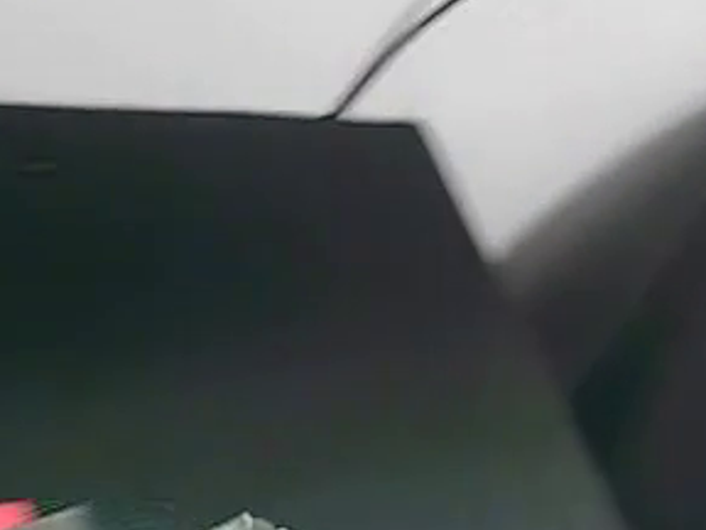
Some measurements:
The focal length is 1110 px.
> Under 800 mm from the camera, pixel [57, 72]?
yes
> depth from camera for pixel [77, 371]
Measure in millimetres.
359
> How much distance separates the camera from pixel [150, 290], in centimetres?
39.4
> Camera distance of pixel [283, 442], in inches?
14.8
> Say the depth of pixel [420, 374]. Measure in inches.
16.8
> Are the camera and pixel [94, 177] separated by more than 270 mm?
yes
